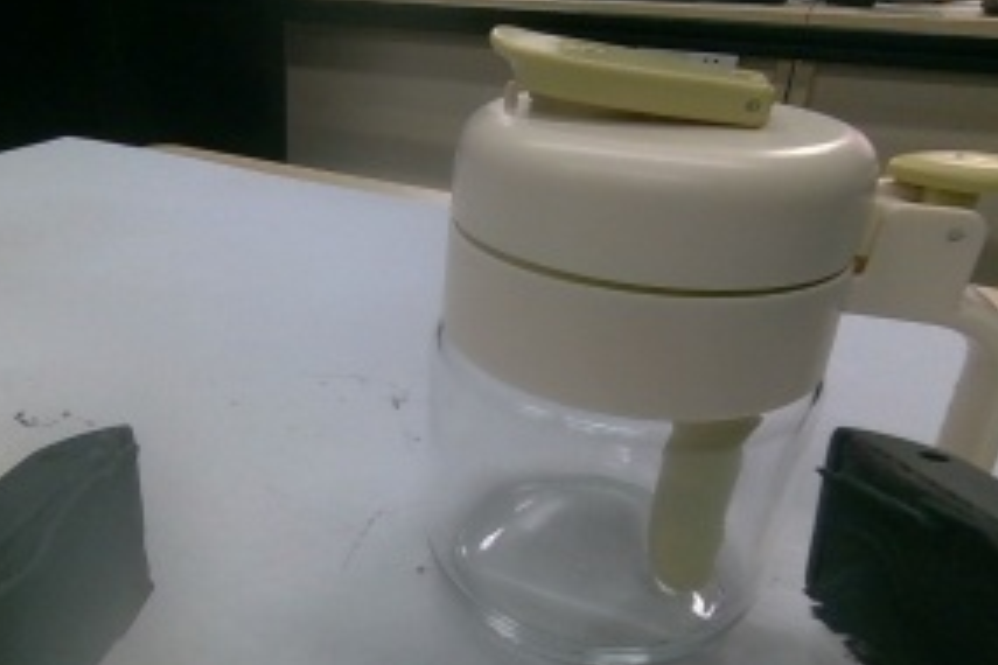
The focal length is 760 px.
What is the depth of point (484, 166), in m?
0.138
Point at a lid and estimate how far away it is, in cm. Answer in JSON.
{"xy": [614, 194], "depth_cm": 12.4}
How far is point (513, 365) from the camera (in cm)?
14.7
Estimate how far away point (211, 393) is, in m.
0.276
